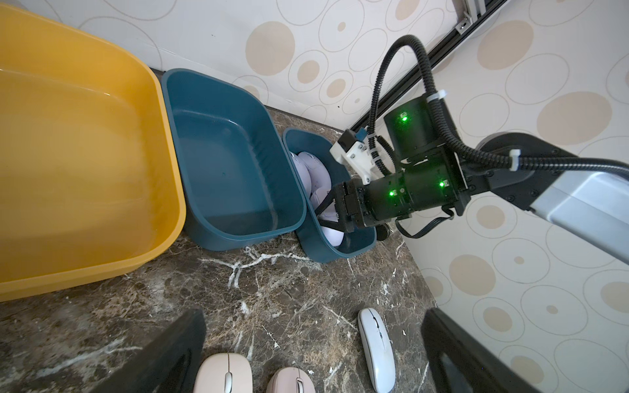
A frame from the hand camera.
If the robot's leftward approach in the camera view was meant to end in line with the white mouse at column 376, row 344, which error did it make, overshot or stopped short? overshot
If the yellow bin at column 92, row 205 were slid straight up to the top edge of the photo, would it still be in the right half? no
